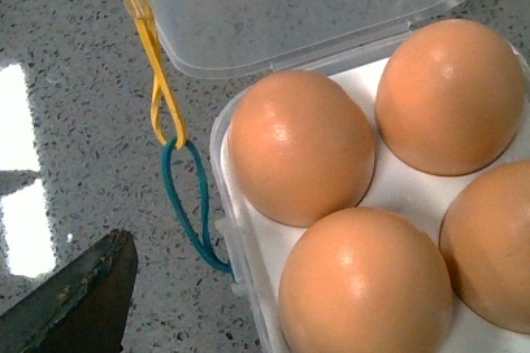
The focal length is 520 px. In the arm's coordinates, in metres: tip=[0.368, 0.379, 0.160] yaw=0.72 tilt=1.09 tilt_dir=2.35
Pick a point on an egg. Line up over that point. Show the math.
Egg: at (365, 301)
Spot straight below the gripper: (327, 274)
Offset right in the picture ≈ 0.008 m
Offset up in the picture ≈ -0.007 m
Picture right, in the arm's axes = (cos(yaw), sin(yaw)) = (cos(0.72), sin(0.72)) = (0.752, 0.659)
Picture up, in the arm's axes = (-sin(yaw), cos(yaw)) = (-0.659, 0.752)
Move = offset right × picture right + offset up × picture up = 0.008 × (0.752, 0.659) + (-0.007) × (-0.659, 0.752) = (0.011, 0.000) m
New position = tip + move = (0.368, 0.379) + (0.011, 0.000) = (0.379, 0.379) m
Length of the move = √(0.011² + 0.000²) = 0.011 m
Lined up before moving (within 0.02 m)? 0.011 < 0.02, so yes
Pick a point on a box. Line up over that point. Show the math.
Box: at (409, 190)
Spot straight below the gripper: (327, 274)
Offset right in the picture ≈ 0.023 m
Offset up in the picture ≈ 0.031 m
Picture right, in the arm's axes = (cos(yaw), sin(yaw)) = (cos(0.72), sin(0.72)) = (0.752, 0.659)
Picture up, in the arm's axes = (-sin(yaw), cos(yaw)) = (-0.659, 0.752)
Move = offset right × picture right + offset up × picture up = 0.023 × (0.752, 0.659) + 0.031 × (-0.659, 0.752) = (-0.003, 0.038) m
New position = tip + move = (0.368, 0.379) + (-0.003, 0.038) = (0.365, 0.417) m
Length of the move = √((-0.003)² + 0.038²) = 0.038 m
Lined up before moving (within 0.02 m)? 0.038 ≥ 0.02, so no
